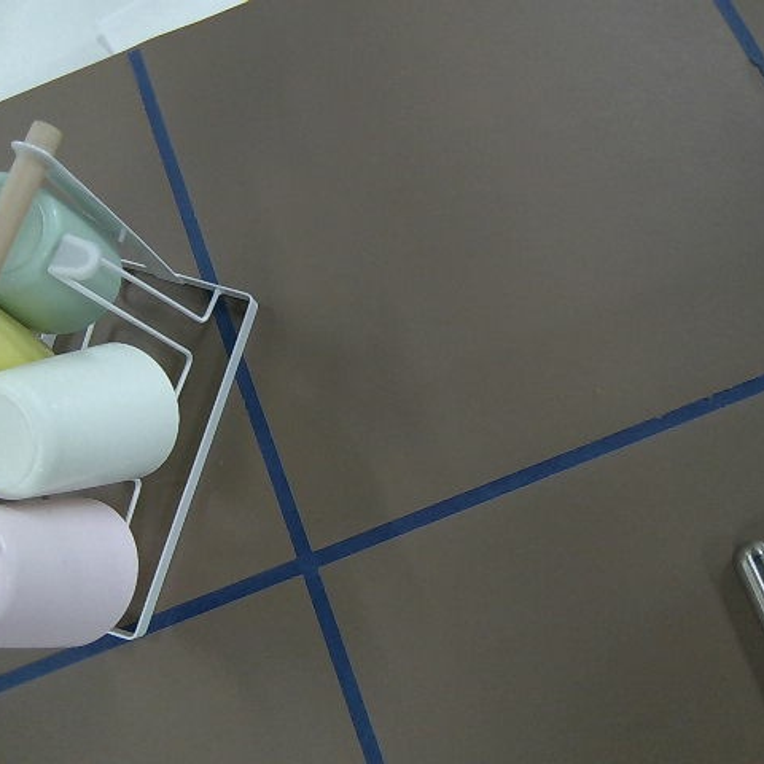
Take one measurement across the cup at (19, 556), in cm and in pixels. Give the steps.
Real size ≈ 6.3 cm
Edge pixels: (19, 503), (19, 647)
Size in pixels = 647 − 503 = 144 px
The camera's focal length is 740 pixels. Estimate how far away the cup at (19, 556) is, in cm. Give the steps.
Distance from the camera = focal length × real size ÷ size in pixels = 740 × 6.3 ÷ 144 = 32.4 cm
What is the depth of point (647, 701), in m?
0.420
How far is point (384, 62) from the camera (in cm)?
52.8
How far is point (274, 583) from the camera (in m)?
0.456
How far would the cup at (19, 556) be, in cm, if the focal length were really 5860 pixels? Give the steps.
Distance from the camera = focal length × real size ÷ size in pixels = 5860 × 6.3 ÷ 144 = 256.4 cm
